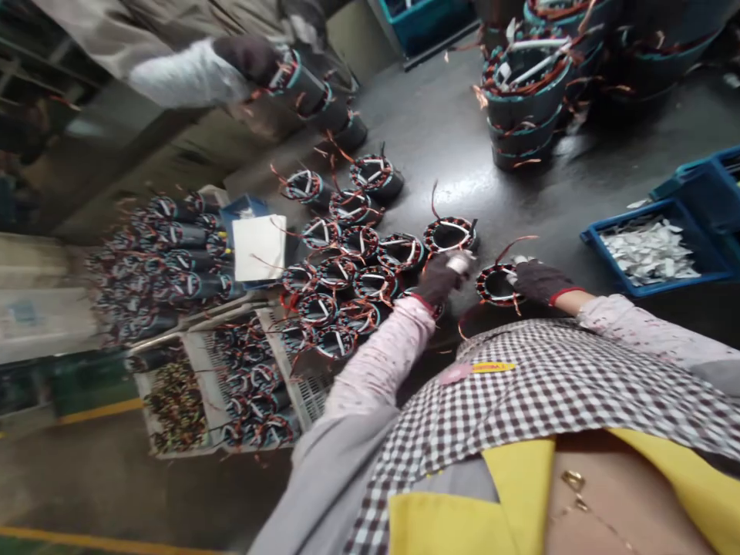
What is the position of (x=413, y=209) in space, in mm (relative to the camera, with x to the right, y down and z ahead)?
(119, -241, 636)

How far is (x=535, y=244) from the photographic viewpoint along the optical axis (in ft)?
1.535

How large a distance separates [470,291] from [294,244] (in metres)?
0.620

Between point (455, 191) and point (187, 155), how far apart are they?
4.712 feet

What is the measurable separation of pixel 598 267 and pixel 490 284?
8.69 inches

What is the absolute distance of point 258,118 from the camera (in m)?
0.802

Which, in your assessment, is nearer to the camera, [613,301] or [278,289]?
[613,301]

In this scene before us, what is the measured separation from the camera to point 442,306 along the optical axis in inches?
19.79

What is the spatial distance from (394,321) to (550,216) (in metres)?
0.450

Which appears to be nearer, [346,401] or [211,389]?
[346,401]

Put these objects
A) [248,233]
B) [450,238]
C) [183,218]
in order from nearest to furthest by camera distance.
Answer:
[450,238]
[248,233]
[183,218]

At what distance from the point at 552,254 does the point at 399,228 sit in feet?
1.266

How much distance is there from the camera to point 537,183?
0.471 meters

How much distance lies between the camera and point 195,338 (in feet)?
3.729

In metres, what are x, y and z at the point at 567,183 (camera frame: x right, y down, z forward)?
(0.423, -0.269, 0.444)

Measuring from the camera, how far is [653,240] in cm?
33.7

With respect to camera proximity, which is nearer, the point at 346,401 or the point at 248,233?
the point at 346,401

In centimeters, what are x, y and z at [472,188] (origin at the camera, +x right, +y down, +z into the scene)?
(25.0, -28.9, 55.1)

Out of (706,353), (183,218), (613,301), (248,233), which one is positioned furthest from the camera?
(183,218)

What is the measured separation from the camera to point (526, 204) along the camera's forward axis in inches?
18.91

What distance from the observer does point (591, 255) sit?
41.6 cm

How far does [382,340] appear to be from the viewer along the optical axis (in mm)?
370

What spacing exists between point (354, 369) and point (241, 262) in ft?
2.063
